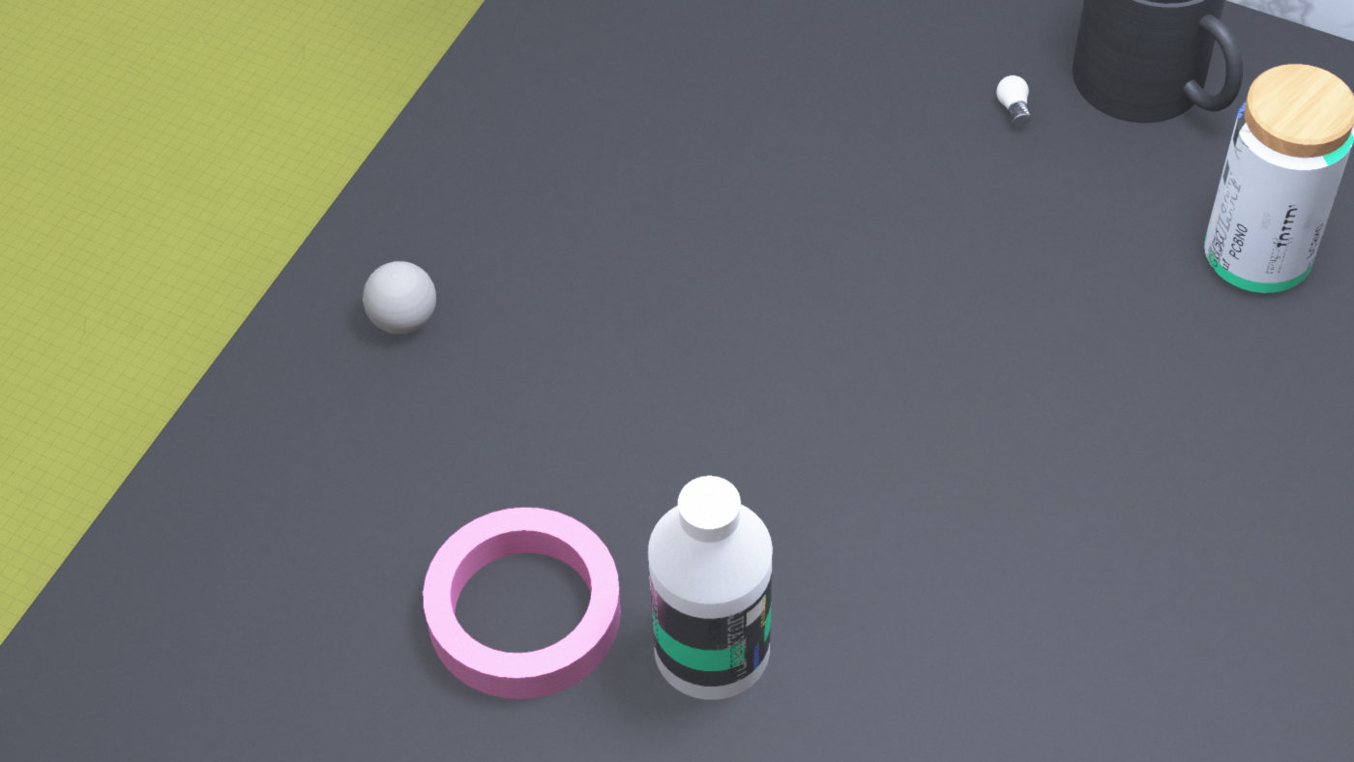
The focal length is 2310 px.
The picture puts the bulb near (1015, 99) at a depth of five feet.
The picture puts the mug near (1153, 57) at a depth of five feet.
The picture puts the bottle near (711, 592) at a depth of four feet.
The picture puts the jar near (1280, 178) at a depth of four feet.
